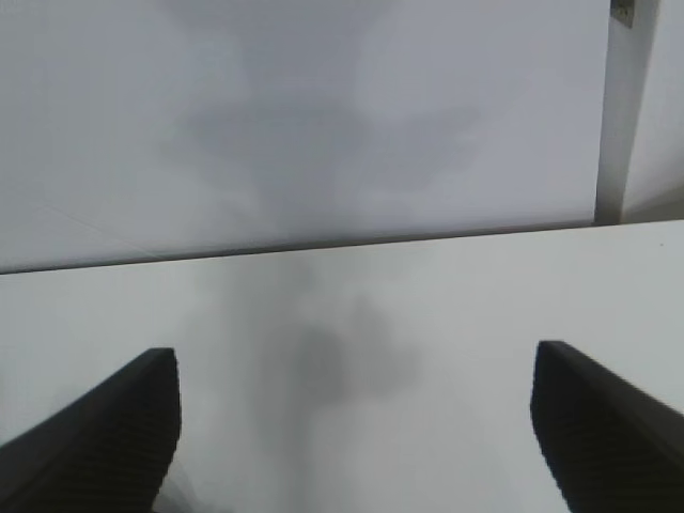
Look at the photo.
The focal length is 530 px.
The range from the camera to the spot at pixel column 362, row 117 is 42.1 cm.
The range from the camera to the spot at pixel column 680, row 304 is 44.4 cm.
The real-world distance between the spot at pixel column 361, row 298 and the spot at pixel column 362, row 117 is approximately 16.7 cm.
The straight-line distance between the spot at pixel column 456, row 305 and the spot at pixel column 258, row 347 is 18.2 cm.
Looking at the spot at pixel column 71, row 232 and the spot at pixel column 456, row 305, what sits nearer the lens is the spot at pixel column 456, row 305.
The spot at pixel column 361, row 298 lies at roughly 49.2 cm from the camera.
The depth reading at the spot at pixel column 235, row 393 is 46.3 cm.
